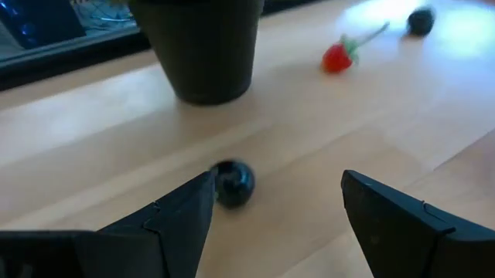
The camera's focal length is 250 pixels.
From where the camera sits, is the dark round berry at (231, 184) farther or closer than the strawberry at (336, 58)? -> closer
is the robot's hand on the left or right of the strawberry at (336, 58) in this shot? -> left
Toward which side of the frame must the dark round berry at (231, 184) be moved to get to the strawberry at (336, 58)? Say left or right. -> right
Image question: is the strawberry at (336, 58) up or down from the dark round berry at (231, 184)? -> up
